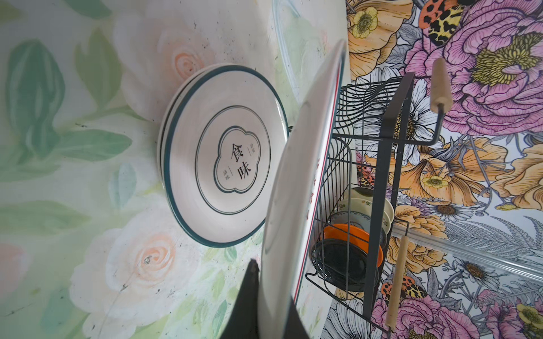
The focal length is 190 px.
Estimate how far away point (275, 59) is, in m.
0.29
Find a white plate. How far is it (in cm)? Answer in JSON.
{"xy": [225, 137], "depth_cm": 20.0}
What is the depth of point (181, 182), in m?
0.16
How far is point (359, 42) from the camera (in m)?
0.50
